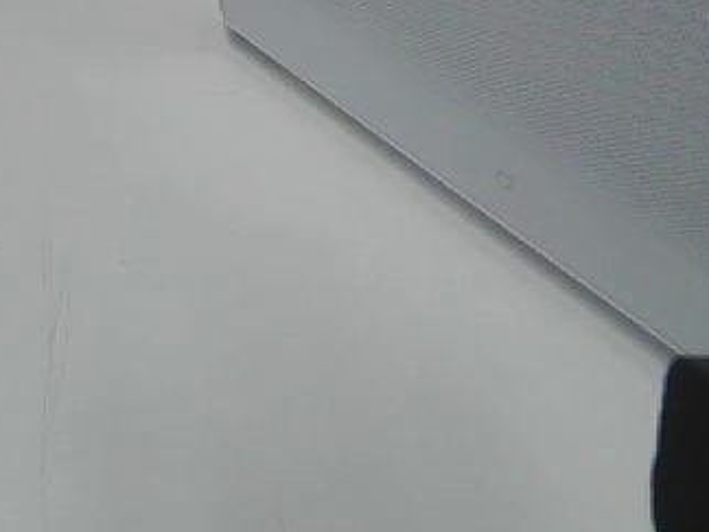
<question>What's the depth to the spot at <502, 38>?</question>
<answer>around 0.385 metres</answer>
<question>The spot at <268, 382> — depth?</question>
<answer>around 0.414 metres</answer>
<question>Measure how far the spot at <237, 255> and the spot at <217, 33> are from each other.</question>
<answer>around 0.141 metres</answer>
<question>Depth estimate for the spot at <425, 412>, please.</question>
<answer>around 0.410 metres</answer>
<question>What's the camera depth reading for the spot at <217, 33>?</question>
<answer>around 0.533 metres</answer>
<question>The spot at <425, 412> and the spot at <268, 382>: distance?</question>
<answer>around 0.060 metres</answer>
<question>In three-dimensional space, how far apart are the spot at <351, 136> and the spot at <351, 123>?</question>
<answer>around 0.009 metres</answer>
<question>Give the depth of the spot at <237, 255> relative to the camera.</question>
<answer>around 0.450 metres</answer>
